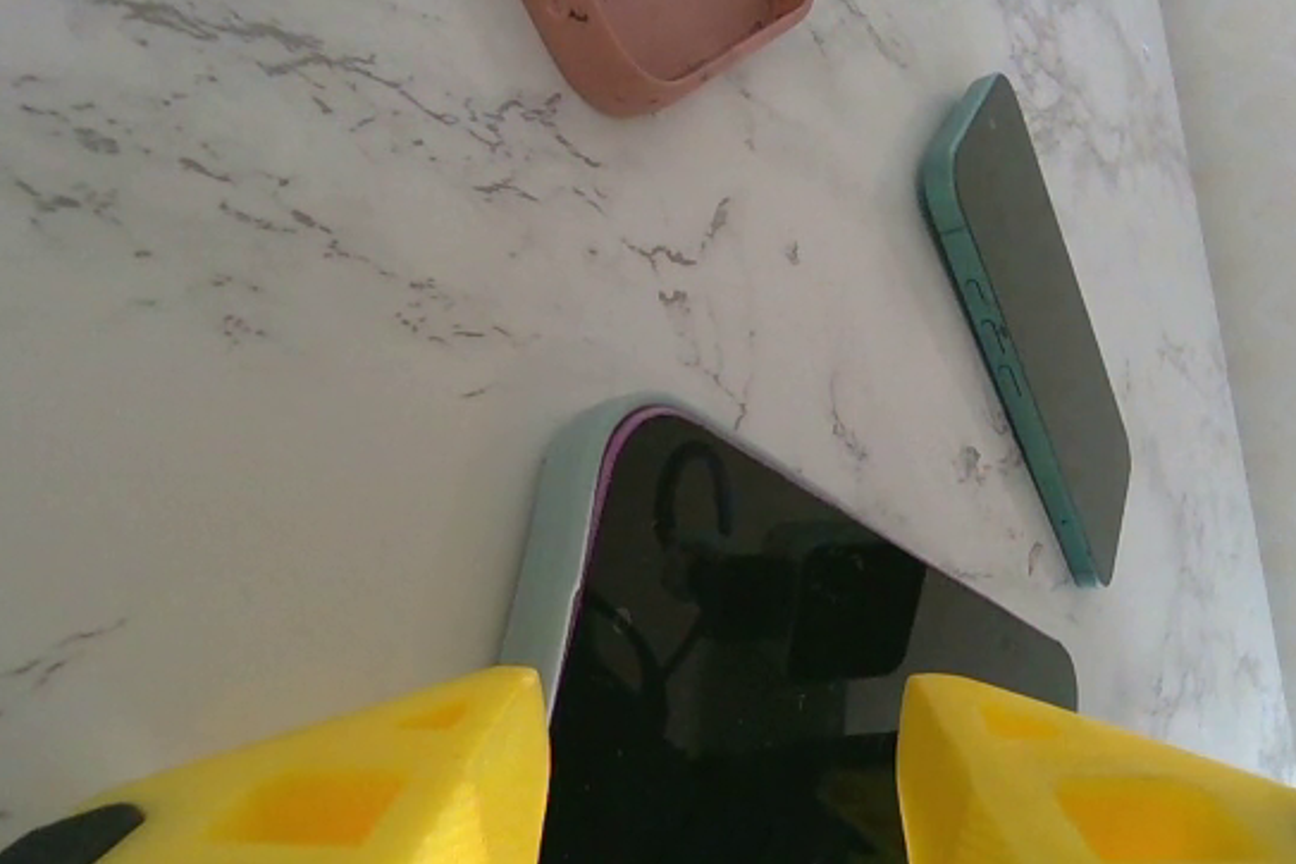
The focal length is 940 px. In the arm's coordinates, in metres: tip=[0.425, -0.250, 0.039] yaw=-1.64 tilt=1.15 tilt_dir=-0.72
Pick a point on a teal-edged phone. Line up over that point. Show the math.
Teal-edged phone: at (986, 201)
Going straight down, the gripper lands at: (595, 719)
Gap right in the picture ≈ 0.129 m
Gap up in the picture ≈ 0.127 m
Picture right, in the arm's axes = (cos(yaw), sin(yaw)) = (cos(-1.64), sin(-1.64)) = (-0.069, -0.998)
Picture up, in the arm's axes = (-sin(yaw), cos(yaw)) = (0.998, -0.069)
Move = gap right · picture right + gap up · picture up = 0.129 · (-0.069, -0.998) + 0.127 · (0.998, -0.069) = (0.118, -0.138) m
New position = tip + move = (0.425, -0.250) + (0.118, -0.138) = (0.543, -0.388) m
Distance to move = √(0.118² + (-0.138)²) = 0.182 m
Lined up to begin with (within 0.02 m)? 0.182 ≥ 0.02, so no
